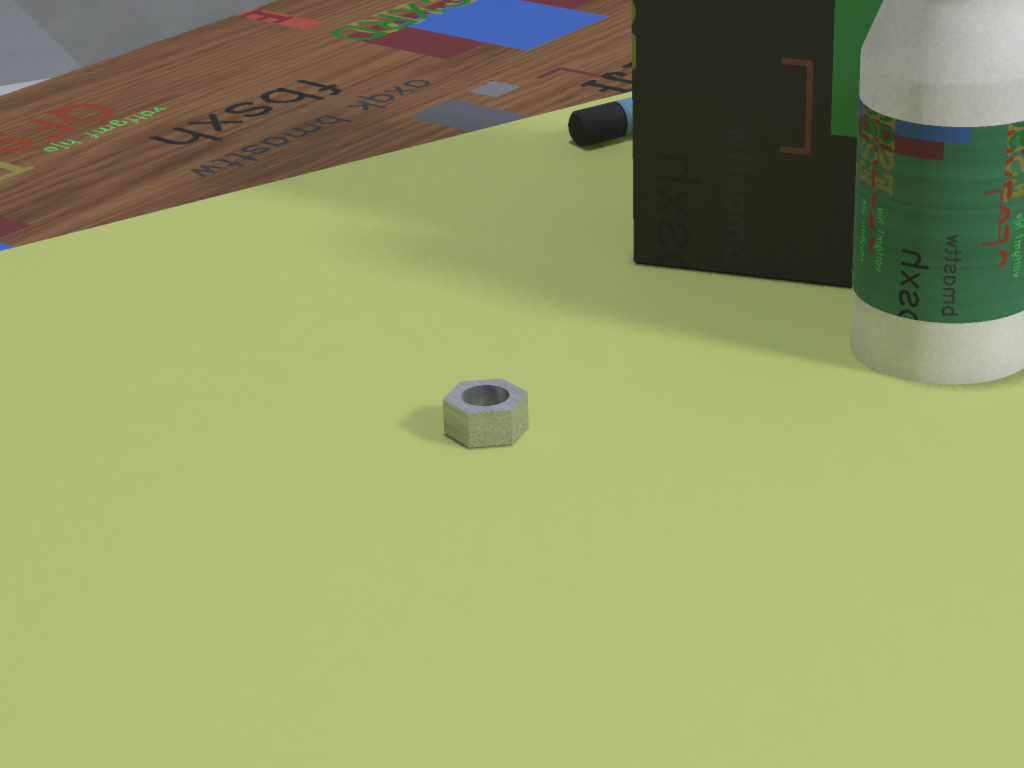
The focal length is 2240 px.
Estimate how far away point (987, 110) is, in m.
0.473
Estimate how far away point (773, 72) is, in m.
0.534
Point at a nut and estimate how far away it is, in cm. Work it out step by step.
Pixel: (485, 413)
Opposite edges: (443, 415), (527, 410)
Span in the image = sqrt((527 - 443)^2 + (415 - 410)^2) = 84 px
Actual span: about 1.8 cm
Depth = focal length * actual span / span in the image = 2240 * 1.8 / 84 = 48.0 cm
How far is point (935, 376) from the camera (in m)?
0.500
